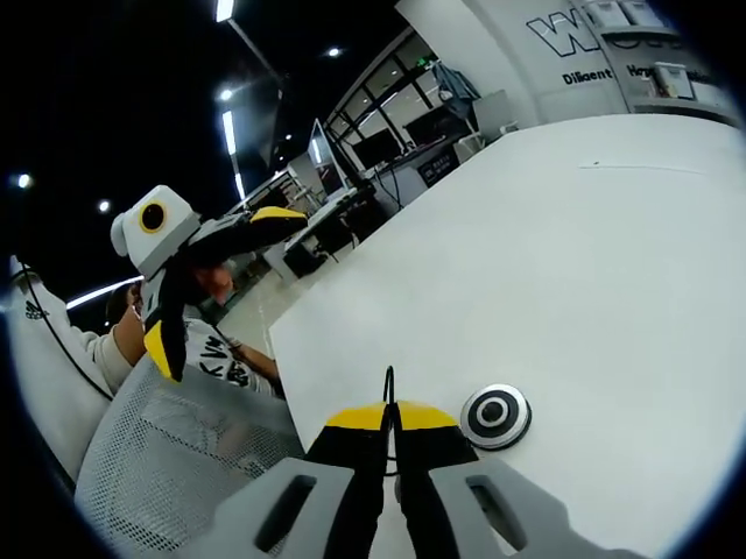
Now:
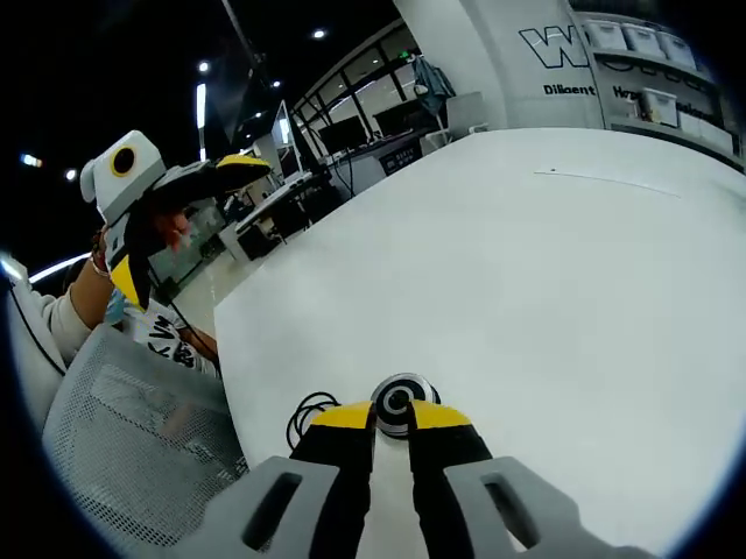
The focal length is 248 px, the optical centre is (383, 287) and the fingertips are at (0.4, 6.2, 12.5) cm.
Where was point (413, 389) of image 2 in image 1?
[505, 399]
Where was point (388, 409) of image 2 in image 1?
[481, 421]
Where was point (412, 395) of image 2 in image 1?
[506, 407]
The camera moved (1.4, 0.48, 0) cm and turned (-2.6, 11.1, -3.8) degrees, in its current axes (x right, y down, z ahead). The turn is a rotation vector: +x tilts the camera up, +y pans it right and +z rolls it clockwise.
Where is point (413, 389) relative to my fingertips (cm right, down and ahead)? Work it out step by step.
Same point in image 1: (505, 399)
Lens distortion: too large to triangulate
Depth by eye ≈ 13.8 cm
Right of the camera ≈ 1.8 cm
Down from the camera ≈ 6.1 cm
From the fingertips = (right, down, depth) − fingertips = (1.8, 6.1, 13.8) − (0.4, 6.2, 12.5) = (1.4, -0.1, 1.3) cm
Between the fingers? maybe
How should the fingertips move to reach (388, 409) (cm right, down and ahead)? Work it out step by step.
Same point in image 1: (481, 421)
Lens distortion: too large to triangulate
Depth by eye ≈ 13.3 cm
Right of the camera ≈ 0.3 cm
Down from the camera ≈ 7.2 cm
From the fingertips = (right, down, depth) − fingertips = (0.3, 7.2, 13.3) − (0.4, 6.2, 12.5) = (-0.1, 1.0, 0.8) cm
Between the fingers? maybe
